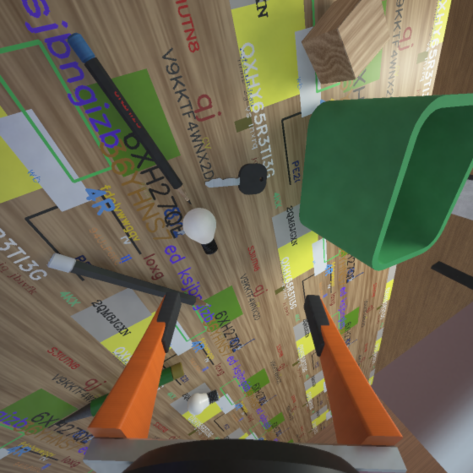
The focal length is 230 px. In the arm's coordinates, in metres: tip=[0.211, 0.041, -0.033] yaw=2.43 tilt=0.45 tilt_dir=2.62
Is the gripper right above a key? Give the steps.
Key: pixel (244, 179)
Going straight down, the gripper lands at: (206, 244)
Error right in the picture ≈ 0.040 m
Error up in the picture ≈ 0.046 m
Picture right, in the arm's axes = (cos(yaw), sin(yaw)) = (cos(2.43), sin(2.43)) = (-0.757, 0.653)
Picture up, in the arm's axes = (-sin(yaw), cos(yaw)) = (-0.653, -0.757)
Move = error right × picture right + error up × picture up = 0.040 × (-0.757, 0.653) + 0.046 × (-0.653, -0.757) = (-0.060, -0.009) m
Target = tip + move = (0.211, 0.041) + (-0.060, -0.009) = (0.151, 0.032) m
Distance to move = √((-0.060)² + (-0.009)²) = 0.061 m
Lined up (within 0.02 m)? 0.061 ≥ 0.02, so no
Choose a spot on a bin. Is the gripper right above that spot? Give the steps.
Bin: pixel (373, 169)
Going straight down, the gripper lands at: (206, 244)
Error right in the picture ≈ 0.101 m
Error up in the picture ≈ 0.062 m
Picture right, in the arm's axes = (cos(yaw), sin(yaw)) = (cos(2.43), sin(2.43)) = (-0.757, 0.653)
Picture up, in the arm's axes = (-sin(yaw), cos(yaw)) = (-0.653, -0.757)
Move = error right × picture right + error up × picture up = 0.101 × (-0.757, 0.653) + 0.062 × (-0.653, -0.757) = (-0.117, 0.019) m
Target = tip + move = (0.211, 0.041) + (-0.117, 0.019) = (0.094, 0.060) m
Distance to move = √((-0.117)² + 0.019²) = 0.119 m
Lined up (within 0.02 m)? 0.119 ≥ 0.02, so no
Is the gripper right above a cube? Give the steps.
Cube: pixel (346, 39)
Going straight down, the gripper lands at: (206, 244)
Error right in the picture ≈ 0.092 m
Error up in the picture ≈ 0.134 m
Picture right, in the arm's axes = (cos(yaw), sin(yaw)) = (cos(2.43), sin(2.43)) = (-0.757, 0.653)
Picture up, in the arm's axes = (-sin(yaw), cos(yaw)) = (-0.653, -0.757)
Move = error right × picture right + error up × picture up = 0.092 × (-0.757, 0.653) + 0.134 × (-0.653, -0.757) = (-0.157, -0.041) m
Target = tip + move = (0.211, 0.041) + (-0.157, -0.041) = (0.054, 0.000) m
Distance to move = √((-0.157)² + (-0.041)²) = 0.162 m
Lined up (within 0.02 m)? 0.162 ≥ 0.02, so no
